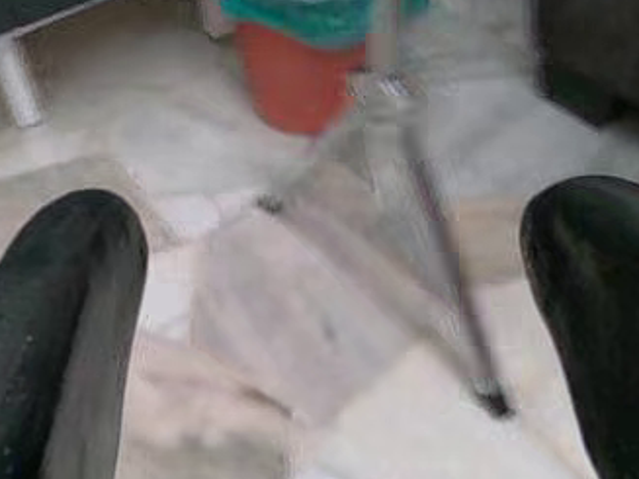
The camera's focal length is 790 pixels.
Between the spot at (356, 390) and the spot at (610, 304), what's closest to the camera?
(A) the spot at (610, 304) (B) the spot at (356, 390)
A

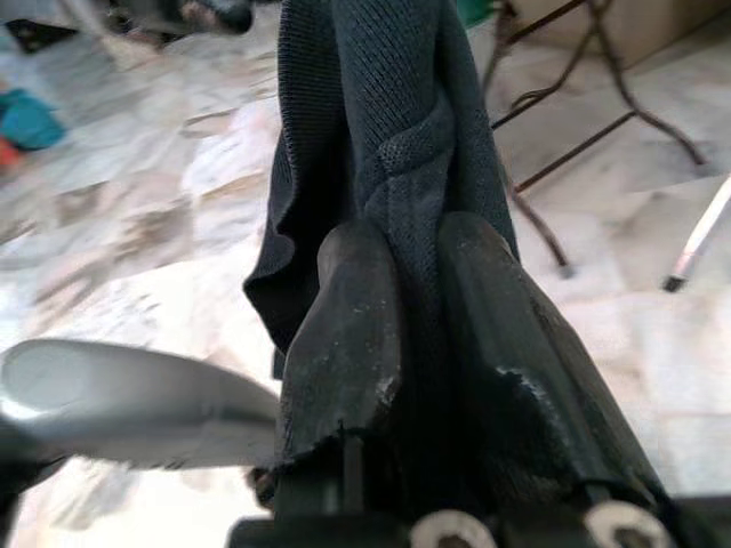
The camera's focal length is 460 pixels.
Between the spot at (661, 438) and the spot at (432, 162), what's closest to the camera?
(A) the spot at (661, 438) (B) the spot at (432, 162)
B

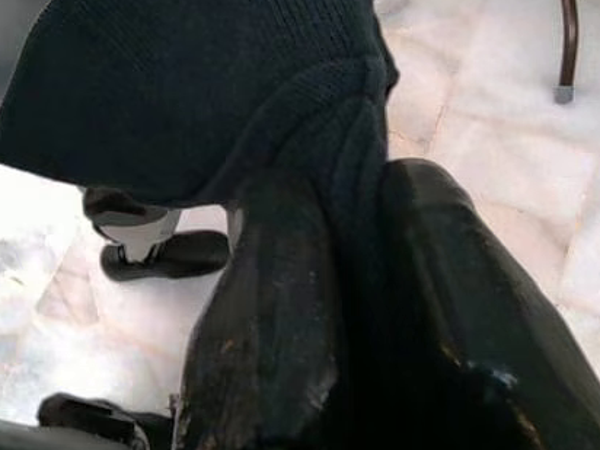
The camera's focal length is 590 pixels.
Between the spot at (194, 99) and the spot at (437, 143), what's closest to the camera?
(A) the spot at (437, 143) (B) the spot at (194, 99)
B

